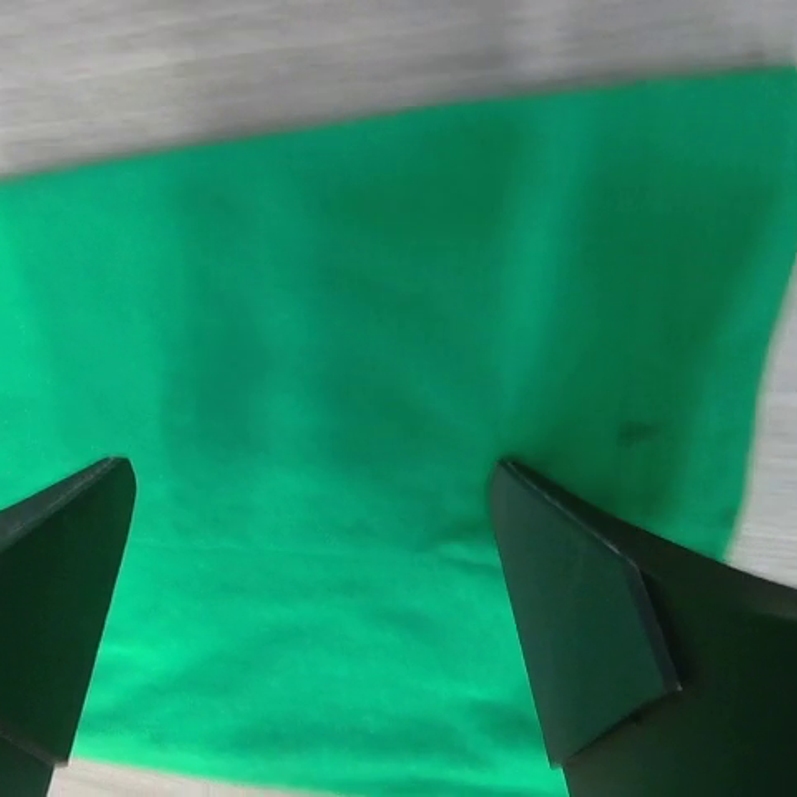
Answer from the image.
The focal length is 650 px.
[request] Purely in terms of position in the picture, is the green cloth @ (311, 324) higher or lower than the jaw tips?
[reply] higher
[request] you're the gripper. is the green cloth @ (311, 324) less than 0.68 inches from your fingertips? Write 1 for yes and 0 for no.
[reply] 0
